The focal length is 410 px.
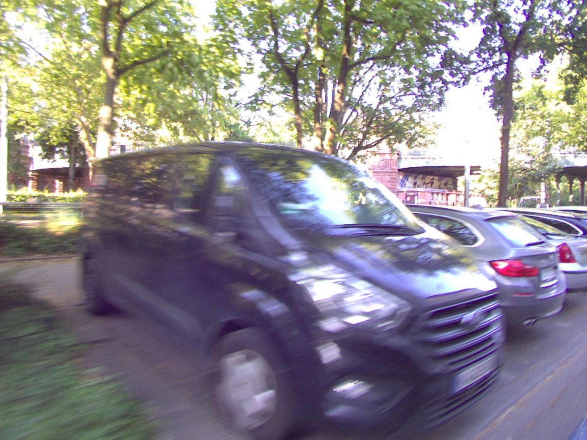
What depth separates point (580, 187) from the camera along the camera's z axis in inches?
2049

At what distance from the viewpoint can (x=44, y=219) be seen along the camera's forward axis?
8942mm

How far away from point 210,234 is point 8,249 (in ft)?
23.8

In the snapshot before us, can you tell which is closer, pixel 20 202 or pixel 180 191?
pixel 180 191

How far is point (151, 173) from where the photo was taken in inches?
151

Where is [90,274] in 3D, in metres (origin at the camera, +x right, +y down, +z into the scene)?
(-2.50, 0.65, 4.94)

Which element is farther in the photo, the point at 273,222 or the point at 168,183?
the point at 168,183

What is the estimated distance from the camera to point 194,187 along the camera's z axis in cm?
359

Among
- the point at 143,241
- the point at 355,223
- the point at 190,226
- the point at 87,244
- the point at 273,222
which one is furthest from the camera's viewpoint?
the point at 87,244

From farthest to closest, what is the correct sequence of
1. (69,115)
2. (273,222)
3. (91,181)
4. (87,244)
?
(69,115)
(91,181)
(87,244)
(273,222)

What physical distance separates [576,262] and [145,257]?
5.89m

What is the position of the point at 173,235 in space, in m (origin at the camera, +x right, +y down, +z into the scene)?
(-0.98, 0.12, 3.29)

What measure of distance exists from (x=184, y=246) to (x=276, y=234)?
98cm

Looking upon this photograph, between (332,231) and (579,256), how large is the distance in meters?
5.35

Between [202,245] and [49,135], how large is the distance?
112 ft

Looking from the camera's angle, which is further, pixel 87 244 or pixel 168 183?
pixel 87 244

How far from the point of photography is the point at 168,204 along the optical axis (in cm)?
345

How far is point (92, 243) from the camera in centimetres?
484

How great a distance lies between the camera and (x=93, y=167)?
531 cm

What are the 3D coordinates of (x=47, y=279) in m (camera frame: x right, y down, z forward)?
(-3.91, 0.91, 6.33)

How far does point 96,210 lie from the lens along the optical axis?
485 centimetres

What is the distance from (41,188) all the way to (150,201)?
683cm

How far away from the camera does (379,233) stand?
2692 millimetres
